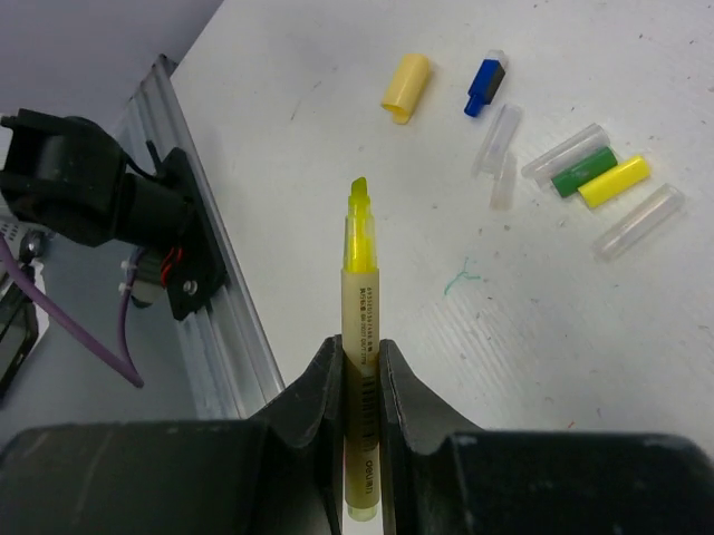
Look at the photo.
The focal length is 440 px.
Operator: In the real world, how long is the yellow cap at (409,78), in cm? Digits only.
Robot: 4.3
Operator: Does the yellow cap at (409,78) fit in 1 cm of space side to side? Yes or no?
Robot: No
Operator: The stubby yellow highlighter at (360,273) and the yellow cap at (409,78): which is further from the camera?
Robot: yellow cap
